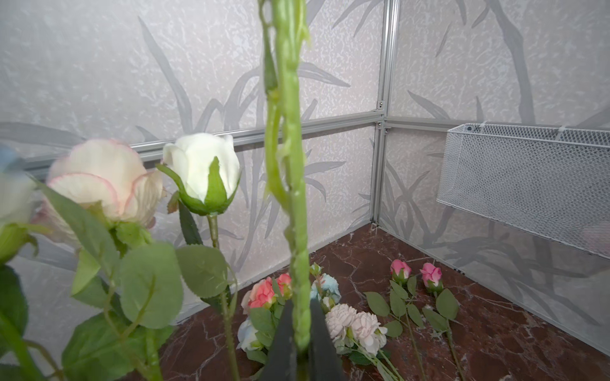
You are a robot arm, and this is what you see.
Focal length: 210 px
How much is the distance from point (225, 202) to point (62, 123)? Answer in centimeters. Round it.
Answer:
41 centimeters.
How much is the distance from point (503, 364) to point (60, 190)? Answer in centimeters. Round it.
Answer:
66 centimeters.
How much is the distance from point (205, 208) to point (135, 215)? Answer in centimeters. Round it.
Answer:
4 centimeters.
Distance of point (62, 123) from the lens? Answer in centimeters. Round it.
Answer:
35 centimeters.
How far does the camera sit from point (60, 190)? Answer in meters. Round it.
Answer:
0.12 meters.
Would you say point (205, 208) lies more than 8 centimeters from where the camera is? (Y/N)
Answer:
Y.
